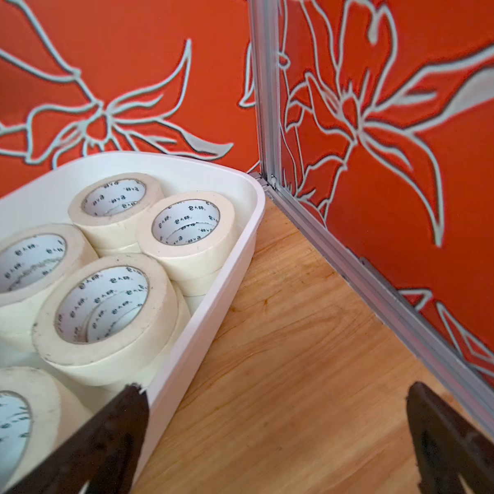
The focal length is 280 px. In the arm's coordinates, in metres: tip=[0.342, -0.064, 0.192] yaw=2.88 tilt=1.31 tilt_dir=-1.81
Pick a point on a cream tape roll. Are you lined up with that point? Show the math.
Cream tape roll: pixel (25, 263)
Going straight down, the gripper lands: below the image
Error right in the image ≈ -0.270 m
Error up in the image ≈ 0.162 m
Image right, in the arm's axes = (cos(yaw), sin(yaw)) = (cos(2.88), sin(2.88)) = (-0.966, 0.259)
Image up, in the arm's axes = (-sin(yaw), cos(yaw)) = (-0.259, -0.966)
Move = error right × image right + error up × image up = -0.270 × (-0.966, 0.259) + 0.162 × (-0.259, -0.966) = (0.219, -0.226) m
Goal = tip + move = (0.342, -0.064) + (0.219, -0.226) = (0.561, -0.290) m
Length of the move = √(0.219² + (-0.226)²) = 0.315 m
Lined up (within 0.02 m)? 0.315 ≥ 0.02, so no
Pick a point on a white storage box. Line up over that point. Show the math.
White storage box: pixel (31, 206)
Going straight down, the gripper lands: below the image
Error right in the image ≈ -0.300 m
Error up in the image ≈ 0.232 m
Image right, in the arm's axes = (cos(yaw), sin(yaw)) = (cos(2.88), sin(2.88)) = (-0.966, 0.259)
Image up, in the arm's axes = (-sin(yaw), cos(yaw)) = (-0.259, -0.966)
Move = error right × image right + error up × image up = -0.300 × (-0.966, 0.259) + 0.232 × (-0.259, -0.966) = (0.230, -0.302) m
Goal = tip + move = (0.342, -0.064) + (0.230, -0.302) = (0.572, -0.366) m
Length of the move = √(0.230² + (-0.302)²) = 0.380 m
Lined up before the move (within 0.02 m)? 0.380 ≥ 0.02, so no
